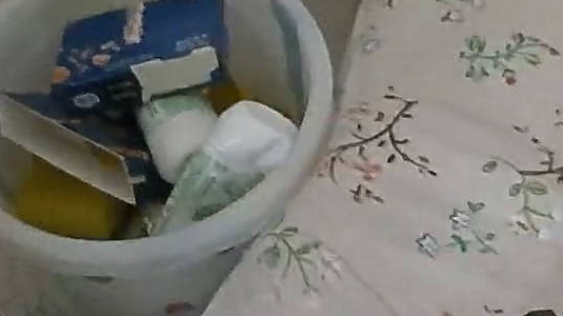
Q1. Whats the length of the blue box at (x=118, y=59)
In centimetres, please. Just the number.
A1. 9.0

